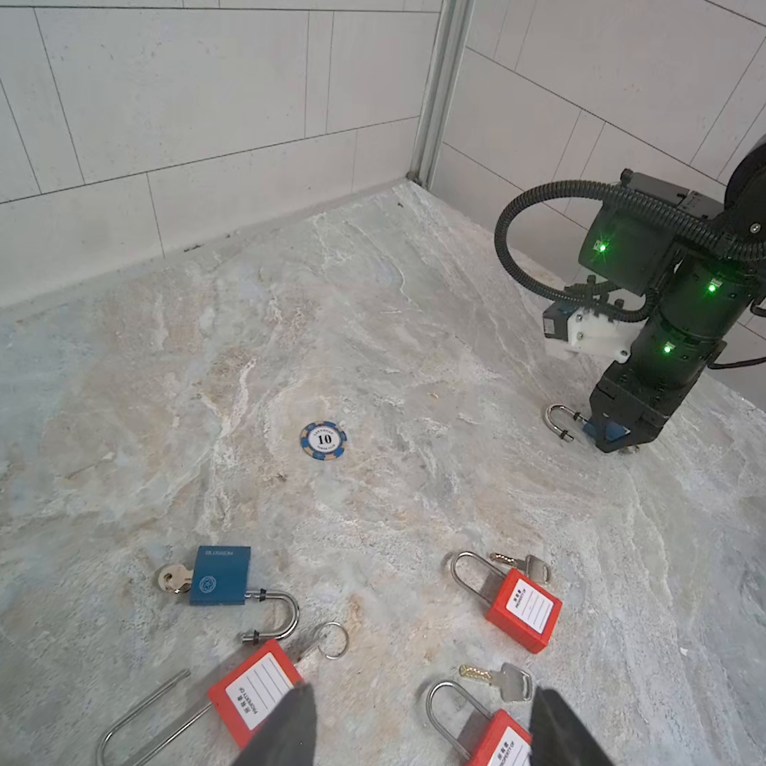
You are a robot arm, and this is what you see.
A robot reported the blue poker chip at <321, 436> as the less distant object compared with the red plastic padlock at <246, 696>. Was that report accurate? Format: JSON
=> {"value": "no"}
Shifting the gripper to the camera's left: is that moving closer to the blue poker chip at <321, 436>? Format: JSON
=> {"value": "yes"}
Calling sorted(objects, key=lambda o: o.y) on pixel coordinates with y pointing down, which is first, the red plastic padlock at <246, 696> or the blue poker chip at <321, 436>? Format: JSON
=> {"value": "the blue poker chip"}
